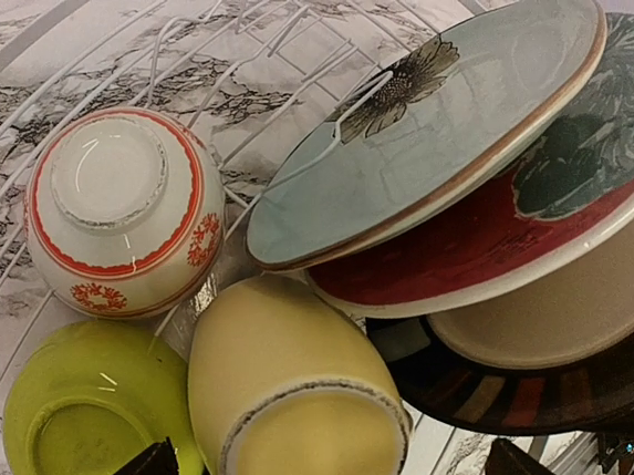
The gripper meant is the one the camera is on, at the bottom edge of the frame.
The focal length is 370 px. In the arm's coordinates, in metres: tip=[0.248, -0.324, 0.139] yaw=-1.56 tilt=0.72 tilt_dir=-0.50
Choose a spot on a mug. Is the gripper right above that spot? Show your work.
Mug: at (287, 410)
Spot straight below the gripper: (330, 467)
Offset right in the image ≈ -0.013 m
Offset up in the image ≈ 0.019 m
Image right, in the arm's axes = (cos(yaw), sin(yaw)) = (cos(-1.56), sin(-1.56)) = (0.011, -1.000)
Image up, in the arm's axes = (-sin(yaw), cos(yaw)) = (1.000, 0.011)
Move = offset right × image right + offset up × image up = -0.013 × (0.011, -1.000) + 0.019 × (1.000, 0.011) = (0.019, 0.013) m
New position = tip + move = (0.248, -0.324) + (0.019, 0.013) = (0.267, -0.311) m
Distance to move = √(0.019² + 0.013²) = 0.023 m
Lined up (within 0.02 m)? 0.023 ≥ 0.02, so no
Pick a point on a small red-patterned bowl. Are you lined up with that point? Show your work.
Small red-patterned bowl: at (115, 210)
Spot straight below the gripper: (330, 467)
Offset right in the image ≈ -0.067 m
Offset up in the image ≈ 0.083 m
Image right, in the arm's axes = (cos(yaw), sin(yaw)) = (cos(-1.56), sin(-1.56)) = (0.011, -1.000)
Image up, in the arm's axes = (-sin(yaw), cos(yaw)) = (1.000, 0.011)
Move = offset right × image right + offset up × image up = -0.067 × (0.011, -1.000) + 0.083 × (1.000, 0.011) = (0.082, 0.068) m
New position = tip + move = (0.248, -0.324) + (0.082, 0.068) = (0.330, -0.256) m
Distance to move = √(0.082² + 0.068²) = 0.107 m
Lined up (within 0.02 m)? 0.107 ≥ 0.02, so no
